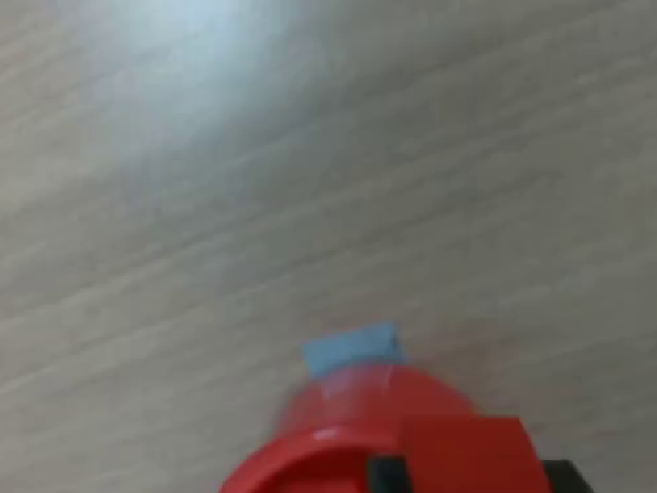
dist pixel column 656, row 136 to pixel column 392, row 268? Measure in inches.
~3.6 inches
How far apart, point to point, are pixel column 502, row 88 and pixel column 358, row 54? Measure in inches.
~1.9 inches
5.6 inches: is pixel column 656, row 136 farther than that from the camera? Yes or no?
yes
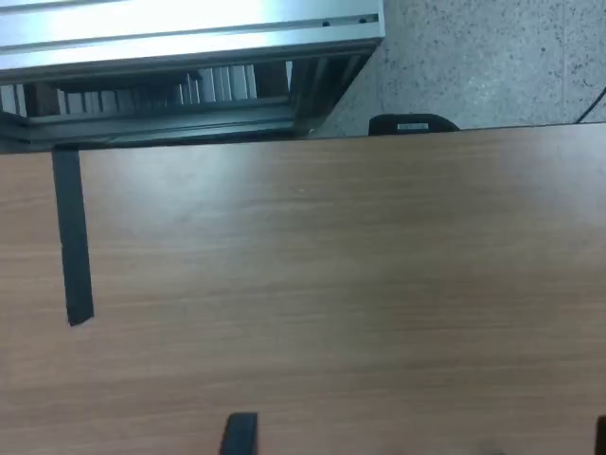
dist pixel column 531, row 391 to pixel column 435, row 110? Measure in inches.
~30.6 inches
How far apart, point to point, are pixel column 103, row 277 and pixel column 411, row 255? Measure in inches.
~11.1 inches
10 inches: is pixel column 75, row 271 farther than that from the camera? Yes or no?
yes
